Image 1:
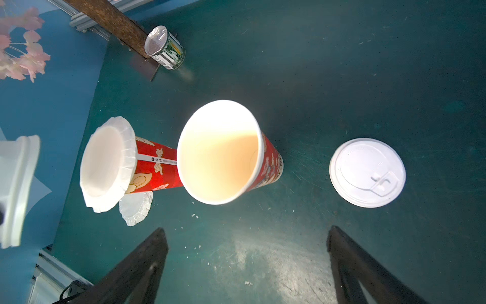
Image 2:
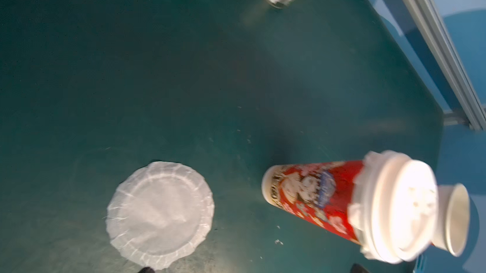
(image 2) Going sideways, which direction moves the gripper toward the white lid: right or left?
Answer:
left
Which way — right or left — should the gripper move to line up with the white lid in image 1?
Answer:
right
